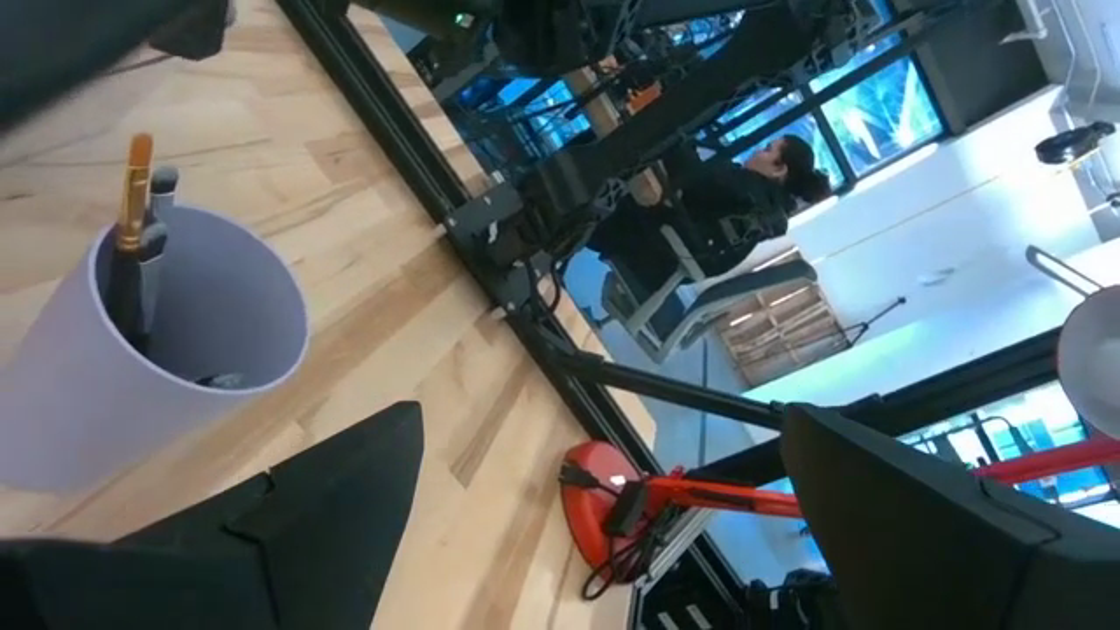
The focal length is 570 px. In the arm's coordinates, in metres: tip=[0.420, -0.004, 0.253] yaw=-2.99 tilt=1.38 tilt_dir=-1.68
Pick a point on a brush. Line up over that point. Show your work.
Brush: pixel (135, 193)
Where the gripper would land: below the picture
Gap right in the picture ≈ -0.092 m
Gap up in the picture ≈ 0.093 m
Picture right, in the arm's axes = (cos(yaw), sin(yaw)) = (cos(-2.99), sin(-2.99)) = (-0.989, -0.151)
Picture up, in the arm's axes = (-sin(yaw), cos(yaw)) = (0.151, -0.989)
Move = gap right * picture right + gap up * picture up = -0.092 * (-0.989, -0.151) + 0.093 * (0.151, -0.989) = (0.105, -0.078) m
Target = tip + move = (0.420, -0.004) + (0.105, -0.078) = (0.525, -0.082) m
Distance to move = sqrt(0.105^2 + (-0.078)^2) = 0.131 m
Lined up to begin with (within 0.02 m)? 0.131 >= 0.02, so no
